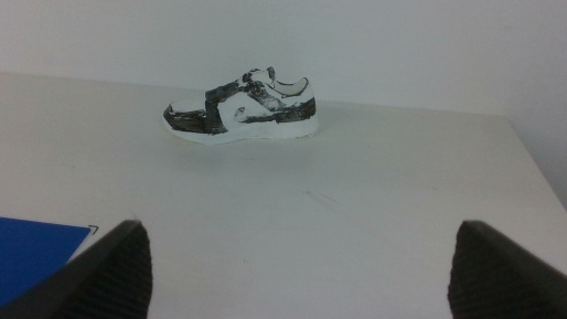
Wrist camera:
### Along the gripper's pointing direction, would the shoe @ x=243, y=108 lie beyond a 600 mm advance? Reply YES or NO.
NO

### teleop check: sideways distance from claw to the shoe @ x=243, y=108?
43 mm to the left

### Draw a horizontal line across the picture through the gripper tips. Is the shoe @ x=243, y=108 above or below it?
above

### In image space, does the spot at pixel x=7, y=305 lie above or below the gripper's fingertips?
below

